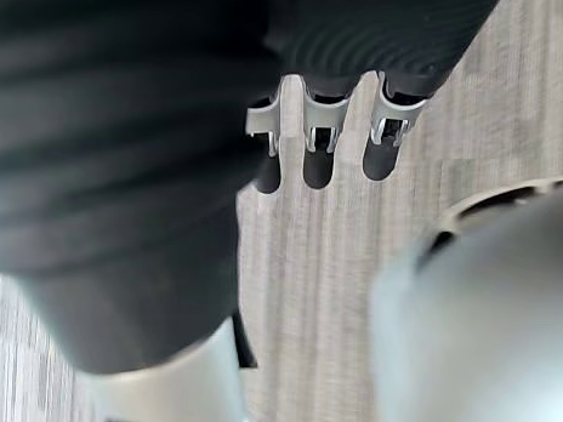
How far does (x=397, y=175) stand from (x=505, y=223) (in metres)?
0.447

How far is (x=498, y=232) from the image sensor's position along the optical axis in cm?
11.4

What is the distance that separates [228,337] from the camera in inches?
2.93

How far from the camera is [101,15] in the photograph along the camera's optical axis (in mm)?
42

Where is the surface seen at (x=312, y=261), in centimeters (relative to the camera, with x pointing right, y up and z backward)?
(5.2, -8.4, -60.9)

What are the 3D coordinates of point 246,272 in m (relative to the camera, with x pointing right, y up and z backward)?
(-0.062, -0.112, -0.669)

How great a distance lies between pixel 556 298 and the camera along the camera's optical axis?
9.7cm

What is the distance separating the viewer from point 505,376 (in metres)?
0.103

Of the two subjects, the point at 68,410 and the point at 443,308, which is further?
the point at 68,410

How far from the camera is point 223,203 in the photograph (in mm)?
64

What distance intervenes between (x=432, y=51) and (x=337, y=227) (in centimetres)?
50.5

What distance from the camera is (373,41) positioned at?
0.083m

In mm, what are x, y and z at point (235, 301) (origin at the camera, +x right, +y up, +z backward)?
(-9, -19, -76)

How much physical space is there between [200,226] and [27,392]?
4.044ft

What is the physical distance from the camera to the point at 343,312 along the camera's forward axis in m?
0.581

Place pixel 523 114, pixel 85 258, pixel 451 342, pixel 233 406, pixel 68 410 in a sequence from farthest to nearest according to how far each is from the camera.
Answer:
1. pixel 68 410
2. pixel 523 114
3. pixel 451 342
4. pixel 233 406
5. pixel 85 258

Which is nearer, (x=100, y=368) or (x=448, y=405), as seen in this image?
(x=100, y=368)

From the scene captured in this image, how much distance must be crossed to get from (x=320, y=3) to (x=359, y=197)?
0.517 m

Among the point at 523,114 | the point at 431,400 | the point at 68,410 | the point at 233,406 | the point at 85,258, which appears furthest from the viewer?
the point at 68,410

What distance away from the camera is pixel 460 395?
6.05 inches

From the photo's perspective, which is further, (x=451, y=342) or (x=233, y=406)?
(x=451, y=342)

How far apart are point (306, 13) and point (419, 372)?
114mm

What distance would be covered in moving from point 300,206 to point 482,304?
515 millimetres
